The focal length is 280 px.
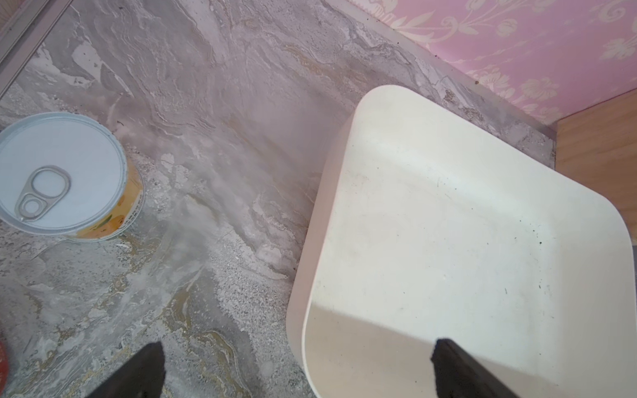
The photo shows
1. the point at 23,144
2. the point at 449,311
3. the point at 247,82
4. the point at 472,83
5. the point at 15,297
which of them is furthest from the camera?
the point at 472,83

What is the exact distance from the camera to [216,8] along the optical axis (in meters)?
0.291

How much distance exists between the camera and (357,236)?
11.67 inches

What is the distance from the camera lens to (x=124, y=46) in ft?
0.813

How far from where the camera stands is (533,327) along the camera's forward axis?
0.362m

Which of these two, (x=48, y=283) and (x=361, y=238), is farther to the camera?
(x=361, y=238)

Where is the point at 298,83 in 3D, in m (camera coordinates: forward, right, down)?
(0.311, -0.023, -0.121)

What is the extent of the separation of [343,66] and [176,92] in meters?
0.192

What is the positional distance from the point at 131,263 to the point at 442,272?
0.315m

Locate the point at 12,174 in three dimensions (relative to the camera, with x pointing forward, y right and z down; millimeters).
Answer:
(154, -184, -14)

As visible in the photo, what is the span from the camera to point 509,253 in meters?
0.372

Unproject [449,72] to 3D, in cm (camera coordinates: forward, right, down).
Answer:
(40.7, 18.5, -16.8)

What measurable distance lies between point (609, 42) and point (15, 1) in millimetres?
654

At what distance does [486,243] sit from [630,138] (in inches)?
8.81

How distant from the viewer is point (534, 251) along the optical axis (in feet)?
1.284

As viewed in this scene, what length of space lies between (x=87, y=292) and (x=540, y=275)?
1.656 ft

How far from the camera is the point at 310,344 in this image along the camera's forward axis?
0.841ft

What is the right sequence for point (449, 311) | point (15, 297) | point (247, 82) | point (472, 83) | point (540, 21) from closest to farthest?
point (15, 297), point (247, 82), point (449, 311), point (540, 21), point (472, 83)

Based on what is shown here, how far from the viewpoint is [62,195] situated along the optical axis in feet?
0.531

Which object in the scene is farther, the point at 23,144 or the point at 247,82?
the point at 247,82

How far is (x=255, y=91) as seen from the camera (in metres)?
0.289

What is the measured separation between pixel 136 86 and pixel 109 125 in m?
0.042

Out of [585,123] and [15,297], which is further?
[585,123]
